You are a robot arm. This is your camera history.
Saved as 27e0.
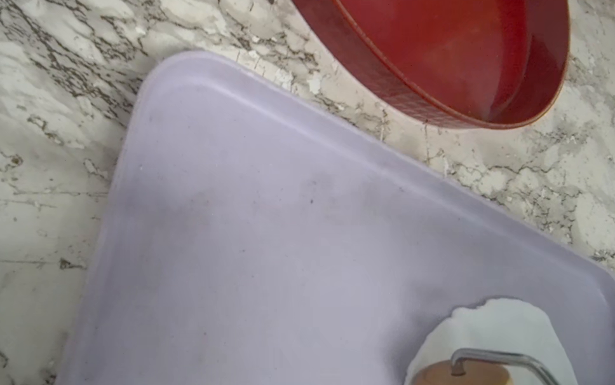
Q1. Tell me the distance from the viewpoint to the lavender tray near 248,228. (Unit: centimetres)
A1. roughly 18.6 centimeters

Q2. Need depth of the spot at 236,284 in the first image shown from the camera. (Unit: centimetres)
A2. roughly 17.7 centimeters

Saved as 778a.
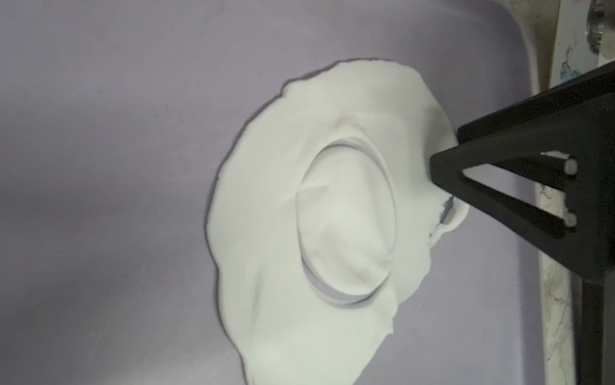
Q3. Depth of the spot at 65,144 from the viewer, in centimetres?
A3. roughly 12.7 centimeters

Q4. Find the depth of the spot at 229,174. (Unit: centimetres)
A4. roughly 16.8 centimeters

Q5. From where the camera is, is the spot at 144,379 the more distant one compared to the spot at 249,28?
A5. no

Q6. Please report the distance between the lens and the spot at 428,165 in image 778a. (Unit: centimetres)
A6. roughly 24.9 centimeters

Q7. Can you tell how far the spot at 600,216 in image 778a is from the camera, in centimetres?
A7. roughly 17.8 centimeters

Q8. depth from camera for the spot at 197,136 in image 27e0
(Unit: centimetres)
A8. roughly 17.8 centimeters

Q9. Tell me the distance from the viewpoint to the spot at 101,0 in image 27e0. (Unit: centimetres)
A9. roughly 16.4 centimeters

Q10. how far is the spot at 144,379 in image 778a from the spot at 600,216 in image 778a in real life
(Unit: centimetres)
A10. roughly 16.8 centimeters

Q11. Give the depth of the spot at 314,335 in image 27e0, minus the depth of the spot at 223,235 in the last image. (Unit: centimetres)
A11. 3.3 centimeters

